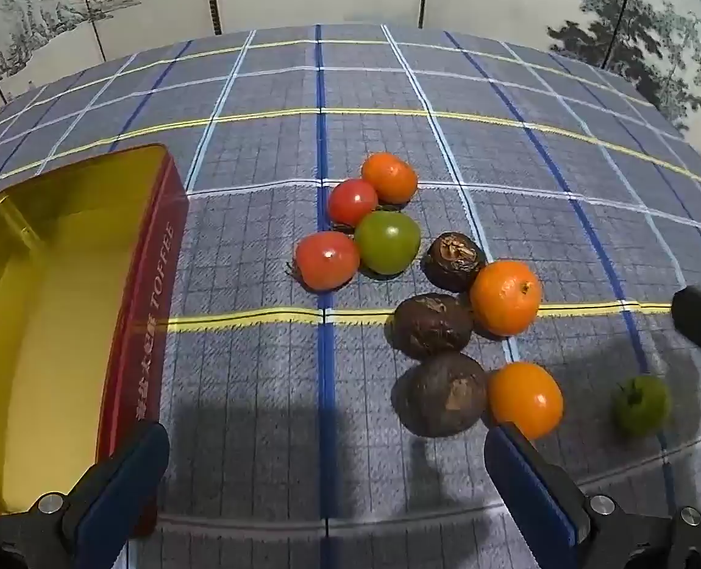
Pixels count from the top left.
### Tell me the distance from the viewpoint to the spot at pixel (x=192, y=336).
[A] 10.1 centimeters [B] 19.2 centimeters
[B] 19.2 centimeters

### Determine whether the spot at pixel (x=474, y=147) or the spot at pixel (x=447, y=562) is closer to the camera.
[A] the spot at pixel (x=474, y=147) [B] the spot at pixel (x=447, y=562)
[B] the spot at pixel (x=447, y=562)

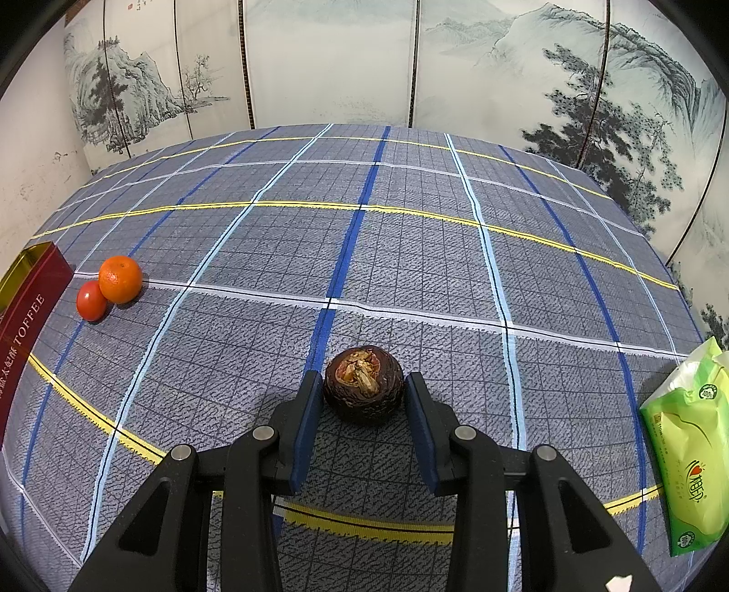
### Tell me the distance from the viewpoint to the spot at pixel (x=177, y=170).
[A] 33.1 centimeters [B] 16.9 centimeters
[A] 33.1 centimeters

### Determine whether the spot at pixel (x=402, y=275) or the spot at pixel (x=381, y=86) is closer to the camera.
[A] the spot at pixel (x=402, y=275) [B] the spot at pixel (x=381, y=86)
[A] the spot at pixel (x=402, y=275)

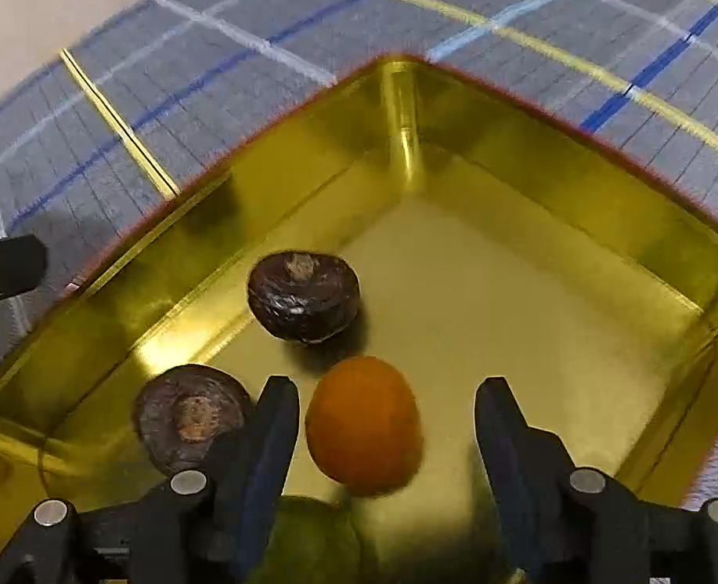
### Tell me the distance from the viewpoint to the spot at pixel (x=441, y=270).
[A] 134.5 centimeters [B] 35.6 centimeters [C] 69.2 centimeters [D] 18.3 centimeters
[D] 18.3 centimeters

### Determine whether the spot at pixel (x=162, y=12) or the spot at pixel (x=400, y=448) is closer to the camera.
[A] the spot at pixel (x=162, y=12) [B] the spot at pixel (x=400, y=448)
[B] the spot at pixel (x=400, y=448)

